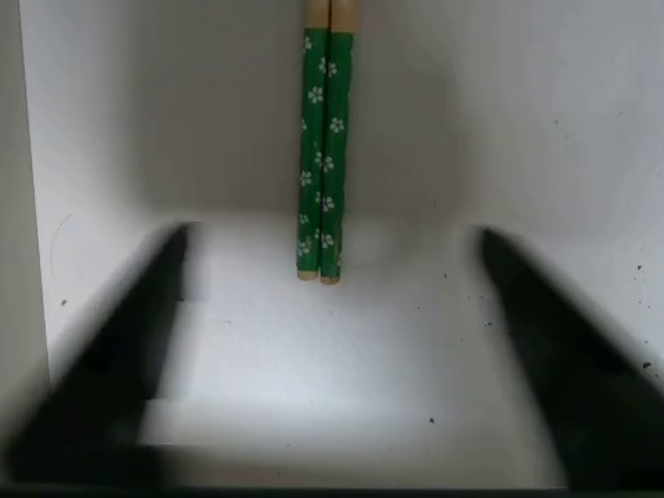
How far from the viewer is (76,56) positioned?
134 mm

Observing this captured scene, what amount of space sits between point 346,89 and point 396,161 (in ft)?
0.09

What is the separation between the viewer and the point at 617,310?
16.3 cm

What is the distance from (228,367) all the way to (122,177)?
0.08m

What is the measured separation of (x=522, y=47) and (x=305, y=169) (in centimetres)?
7.4

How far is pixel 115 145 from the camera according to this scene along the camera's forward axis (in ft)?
0.47

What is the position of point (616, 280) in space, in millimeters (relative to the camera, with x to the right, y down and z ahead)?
(97, 11, 160)

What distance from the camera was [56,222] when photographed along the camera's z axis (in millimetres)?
147

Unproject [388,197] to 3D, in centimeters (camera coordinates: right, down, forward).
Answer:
(1.8, -1.7, 15.1)

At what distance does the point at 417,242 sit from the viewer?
0.15 m

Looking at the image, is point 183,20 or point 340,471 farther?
point 340,471

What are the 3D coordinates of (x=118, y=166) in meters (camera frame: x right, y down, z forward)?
(-0.071, -0.027, 0.144)

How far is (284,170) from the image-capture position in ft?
0.48

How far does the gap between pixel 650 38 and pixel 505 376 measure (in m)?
0.12

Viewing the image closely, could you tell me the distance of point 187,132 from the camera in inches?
5.61

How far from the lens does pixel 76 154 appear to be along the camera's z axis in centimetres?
14.2

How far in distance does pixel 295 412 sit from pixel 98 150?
0.12 meters

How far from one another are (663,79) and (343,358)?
0.443 ft

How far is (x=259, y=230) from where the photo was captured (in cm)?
15.3
